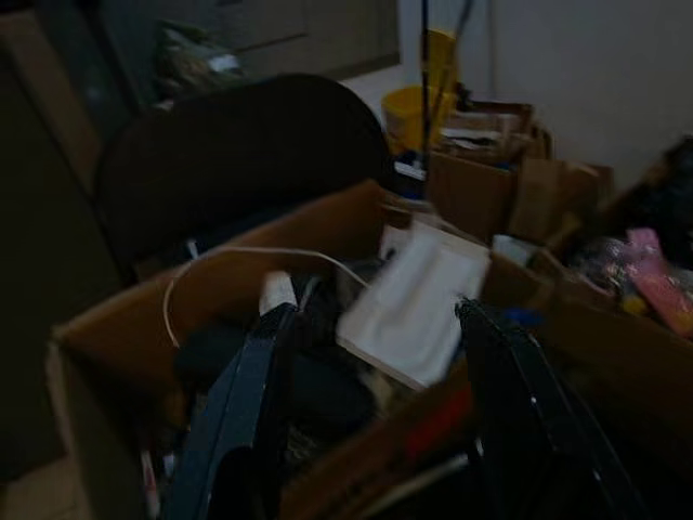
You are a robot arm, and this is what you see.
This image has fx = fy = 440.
For point <313, 425> versus point <162, 105>, closer to the camera is point <313, 425>.
Looking through the camera, point <465, 243> is about fifty-three centimetres away.
The front-to-back separation from point <82, 498> back to point <159, 337> is twenty-two centimetres.
The distance between the lens and point <168, 411> is fifty-eight centimetres.
